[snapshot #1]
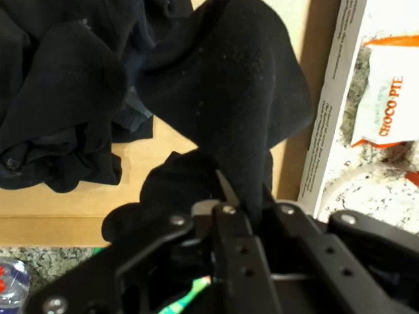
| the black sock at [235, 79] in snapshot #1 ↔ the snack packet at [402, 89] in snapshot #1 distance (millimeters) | 217 |
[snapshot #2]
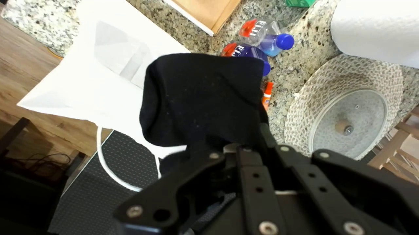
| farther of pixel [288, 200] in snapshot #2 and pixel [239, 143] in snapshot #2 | pixel [239, 143] in snapshot #2 |
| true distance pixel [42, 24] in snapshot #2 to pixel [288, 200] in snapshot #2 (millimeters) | 594 |
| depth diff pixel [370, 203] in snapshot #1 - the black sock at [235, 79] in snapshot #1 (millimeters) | 270 |
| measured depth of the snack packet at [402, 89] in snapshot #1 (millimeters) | 304 |
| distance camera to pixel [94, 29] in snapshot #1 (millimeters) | 256 |
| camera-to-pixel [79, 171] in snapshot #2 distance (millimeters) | 1584 |
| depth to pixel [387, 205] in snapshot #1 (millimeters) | 413 |
